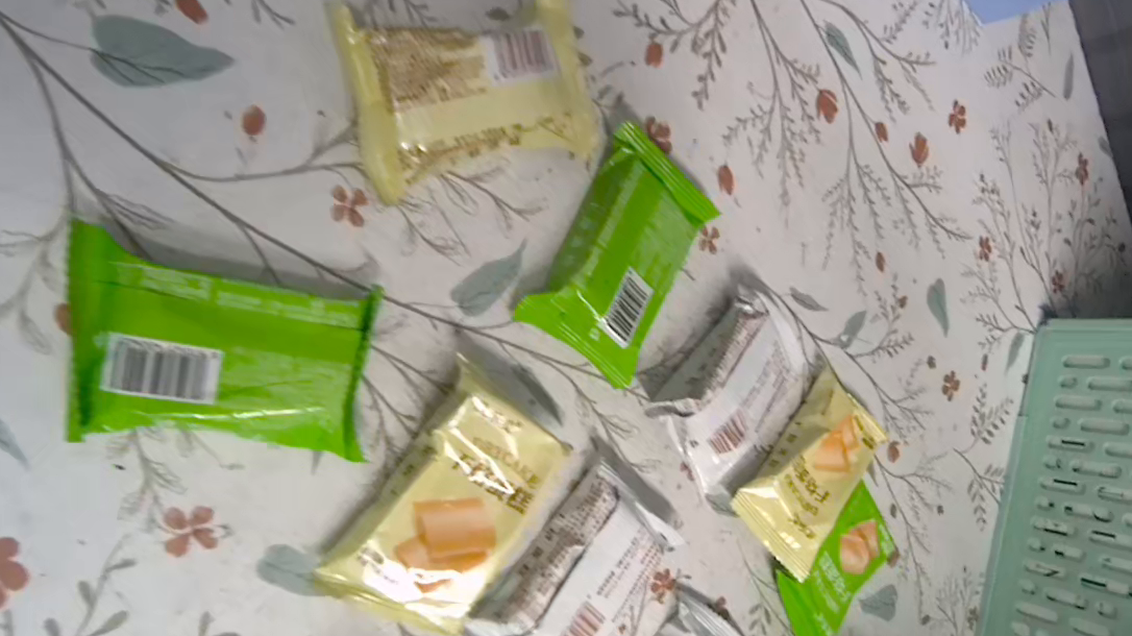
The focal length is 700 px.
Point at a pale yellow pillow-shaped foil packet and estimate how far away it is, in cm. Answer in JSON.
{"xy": [457, 95], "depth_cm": 22.2}
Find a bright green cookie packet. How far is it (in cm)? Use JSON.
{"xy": [859, 546], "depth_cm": 35.7}
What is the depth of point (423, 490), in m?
0.23
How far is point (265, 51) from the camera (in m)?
0.21
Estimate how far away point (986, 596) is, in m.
0.45
